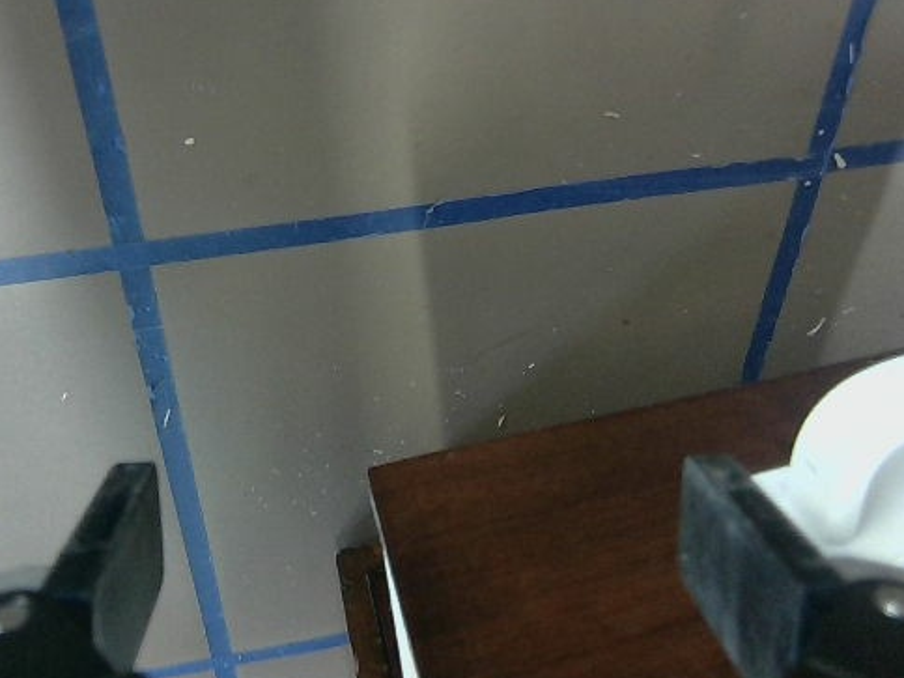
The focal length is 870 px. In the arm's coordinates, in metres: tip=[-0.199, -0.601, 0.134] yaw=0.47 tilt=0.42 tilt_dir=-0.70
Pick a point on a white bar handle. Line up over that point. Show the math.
White bar handle: at (886, 447)
Where the gripper would land: (327, 146)
Error right in the picture ≈ 0.115 m
Error up in the picture ≈ -0.032 m
Picture right, in the arm's axes = (cos(yaw), sin(yaw)) = (cos(0.47), sin(0.47)) = (0.892, 0.453)
Picture up, in the arm's axes = (-sin(yaw), cos(yaw)) = (-0.453, 0.892)
Move = error right × picture right + error up × picture up = 0.115 × (0.892, 0.453) + (-0.032) × (-0.453, 0.892) = (0.117, 0.024) m
Target = tip + move = (-0.199, -0.601) + (0.117, 0.024) = (-0.082, -0.577) m
Distance to move = √(0.117² + 0.024²) = 0.119 m
Already lined up (within 0.02 m)? 0.119 ≥ 0.02, so no
